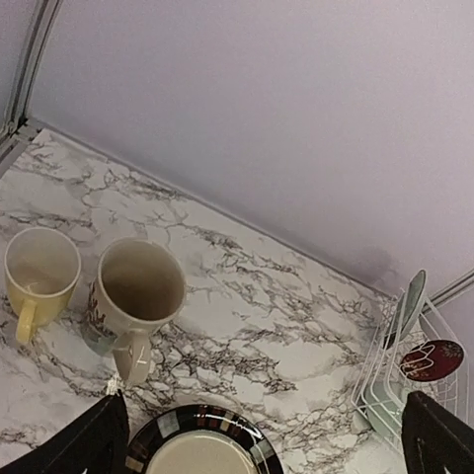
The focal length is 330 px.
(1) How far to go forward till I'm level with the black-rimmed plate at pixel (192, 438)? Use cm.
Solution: ~15.9 cm.
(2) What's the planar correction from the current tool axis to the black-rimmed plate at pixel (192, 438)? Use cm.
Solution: Left 8.6 cm and down 27.6 cm.
